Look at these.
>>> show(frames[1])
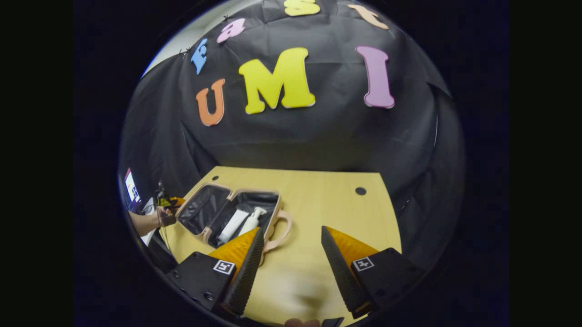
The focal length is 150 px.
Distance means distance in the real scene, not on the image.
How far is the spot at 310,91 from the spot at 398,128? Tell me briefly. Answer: Approximately 18 inches.
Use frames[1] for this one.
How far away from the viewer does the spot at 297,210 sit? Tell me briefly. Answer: Roughly 23 inches from the viewpoint.
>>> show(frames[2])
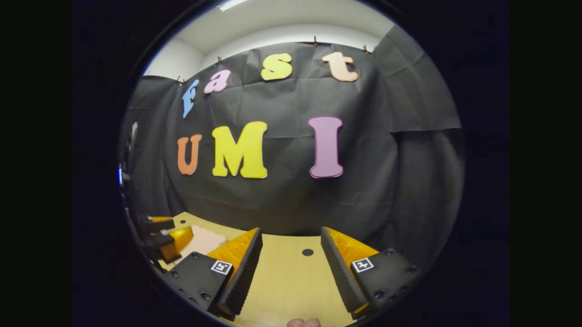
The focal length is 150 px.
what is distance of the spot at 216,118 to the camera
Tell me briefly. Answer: Close to 29 inches.
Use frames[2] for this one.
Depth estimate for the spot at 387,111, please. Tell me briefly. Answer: Close to 24 inches.
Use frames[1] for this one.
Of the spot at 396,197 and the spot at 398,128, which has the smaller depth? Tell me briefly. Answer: Pretty sure it's the spot at 398,128.
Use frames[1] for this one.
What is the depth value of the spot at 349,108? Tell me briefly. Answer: Approximately 22 inches.
